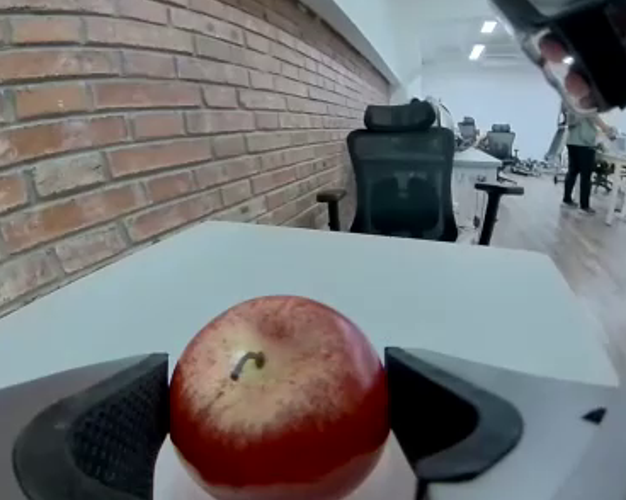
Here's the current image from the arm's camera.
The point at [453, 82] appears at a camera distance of 2.898m.
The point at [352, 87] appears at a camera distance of 1.356m.
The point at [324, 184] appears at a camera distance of 1.062m.
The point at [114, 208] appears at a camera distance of 0.337m.
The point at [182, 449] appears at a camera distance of 0.072m.
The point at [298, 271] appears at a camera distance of 0.295m.
